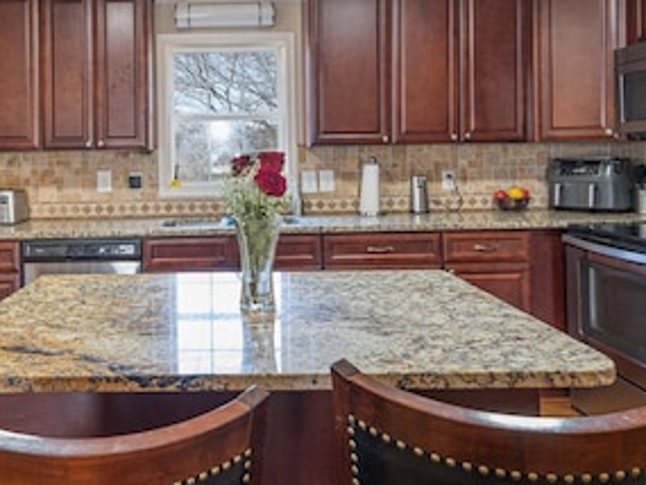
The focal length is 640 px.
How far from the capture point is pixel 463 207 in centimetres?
407

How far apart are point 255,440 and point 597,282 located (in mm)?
2645

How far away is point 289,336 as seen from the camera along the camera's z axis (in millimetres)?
1348

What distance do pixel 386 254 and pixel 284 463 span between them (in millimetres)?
2124

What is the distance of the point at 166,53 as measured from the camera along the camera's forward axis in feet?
12.5

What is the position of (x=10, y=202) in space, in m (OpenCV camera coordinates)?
(-1.77, -0.22, 3.36)

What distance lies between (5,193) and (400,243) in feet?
7.19

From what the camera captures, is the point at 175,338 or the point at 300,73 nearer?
the point at 175,338

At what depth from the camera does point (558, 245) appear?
3476 mm

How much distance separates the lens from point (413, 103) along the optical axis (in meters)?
3.68

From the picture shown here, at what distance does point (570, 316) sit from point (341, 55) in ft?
5.90

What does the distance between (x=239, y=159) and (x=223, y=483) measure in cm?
81

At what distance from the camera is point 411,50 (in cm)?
362

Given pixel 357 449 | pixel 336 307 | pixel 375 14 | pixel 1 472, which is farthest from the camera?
pixel 375 14

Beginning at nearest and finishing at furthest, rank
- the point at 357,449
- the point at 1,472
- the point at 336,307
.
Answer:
the point at 1,472, the point at 357,449, the point at 336,307

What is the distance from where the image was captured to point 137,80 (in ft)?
11.3

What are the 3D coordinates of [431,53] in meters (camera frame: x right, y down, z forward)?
(0.60, -1.09, 3.65)

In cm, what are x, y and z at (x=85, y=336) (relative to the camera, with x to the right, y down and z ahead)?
(-51, 20, 131)

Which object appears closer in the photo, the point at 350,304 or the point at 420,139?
the point at 350,304

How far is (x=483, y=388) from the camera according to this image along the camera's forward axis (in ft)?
4.19

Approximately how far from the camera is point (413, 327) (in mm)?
1441

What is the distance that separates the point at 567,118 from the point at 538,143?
38 cm

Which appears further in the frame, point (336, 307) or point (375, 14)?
point (375, 14)
